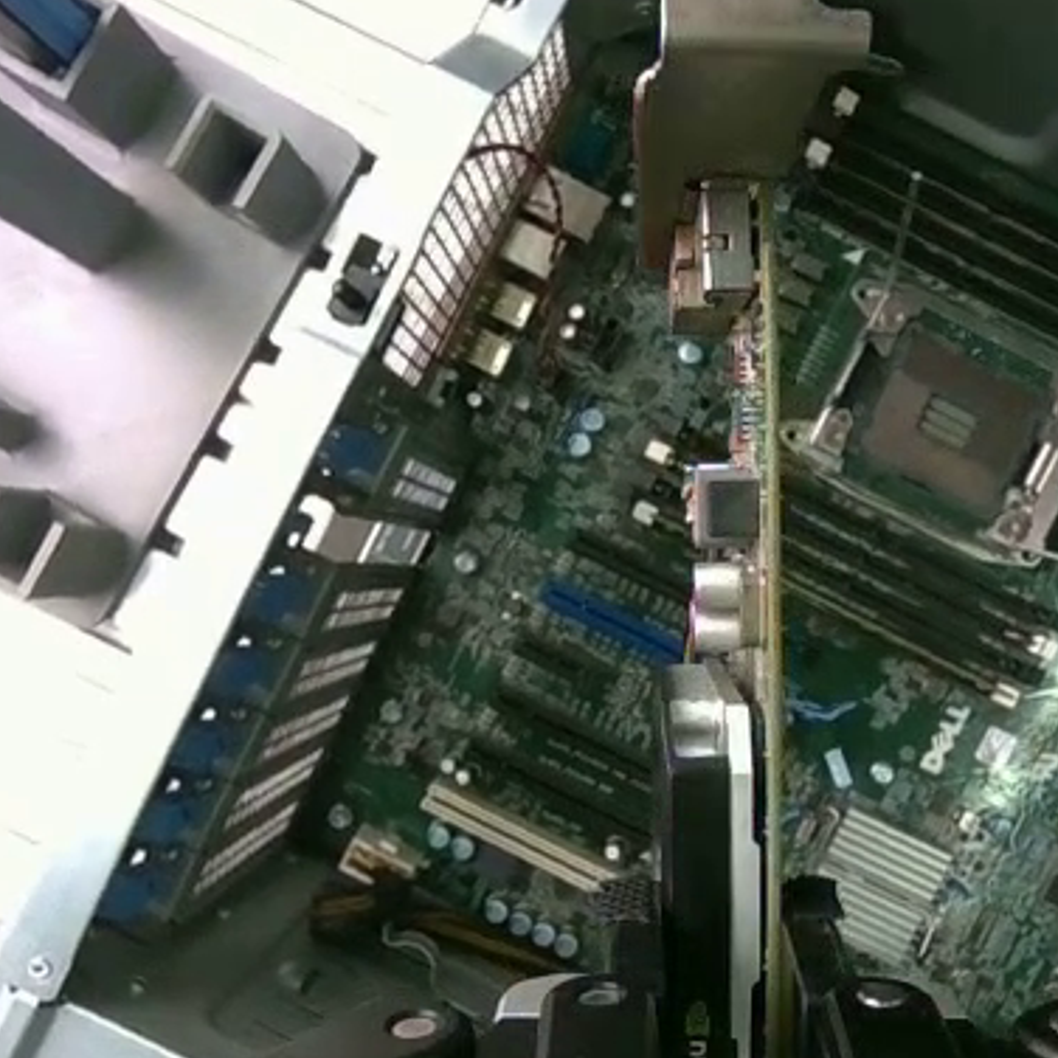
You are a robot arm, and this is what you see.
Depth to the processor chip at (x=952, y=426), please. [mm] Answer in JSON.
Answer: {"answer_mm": 392}
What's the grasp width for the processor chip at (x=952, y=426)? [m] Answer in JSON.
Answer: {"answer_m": 0.056}
